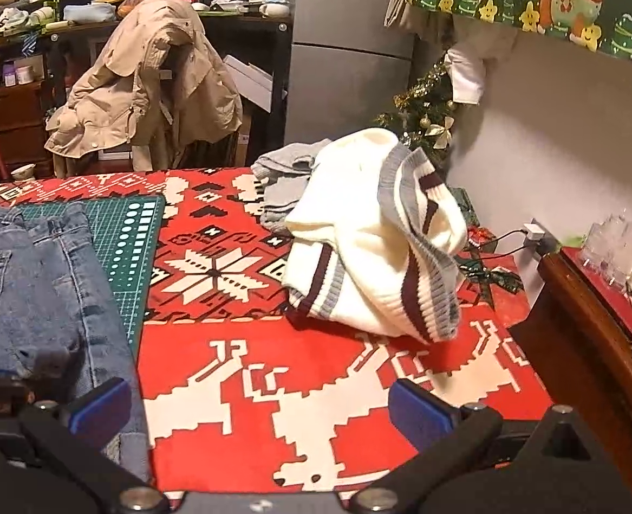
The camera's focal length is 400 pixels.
The camera sees the red cloth at pixel (330, 361) at a depth of 28.1 centimetres.
The camera sees the spot at pixel (71, 224) at a depth of 35.8 centimetres.
The camera sees the spot at pixel (257, 235) at a depth of 41.3 centimetres.
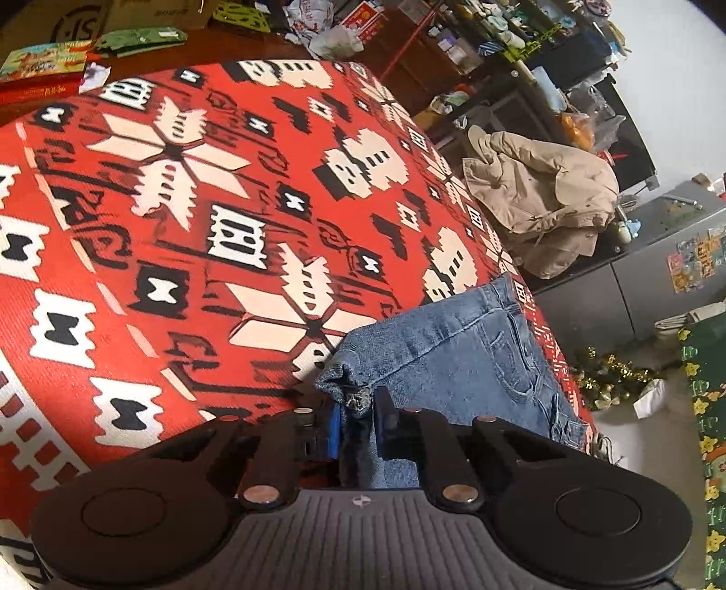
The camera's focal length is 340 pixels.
The camera sees the red patterned tablecloth at pixel (190, 236) at a depth of 14.6 centimetres.
The camera sees the spot at pixel (529, 96) at a depth of 112.1 centimetres.
The camera sees the spot at pixel (358, 451) at a depth of 15.1 centimetres.
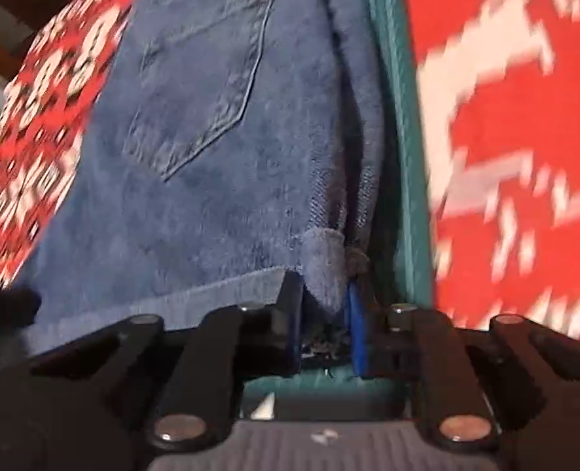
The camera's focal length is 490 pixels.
The camera sees the spot at pixel (163, 23) at a depth of 32.1 centimetres.
The camera sees the spot at pixel (325, 156) at a depth of 18.8 centimetres.
The camera sees the spot at pixel (372, 159) at a depth of 19.4 centimetres.
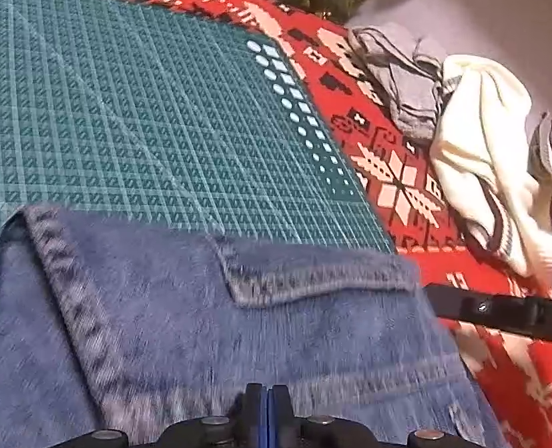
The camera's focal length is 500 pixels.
The camera sees the green cutting mat at pixel (107, 103) at a depth of 25.8 centimetres.
The camera sees the grey garment at pixel (400, 78) at a depth of 49.1 centimetres.
The camera sees the cream sweater at pixel (480, 150) at a depth of 44.9 centimetres.
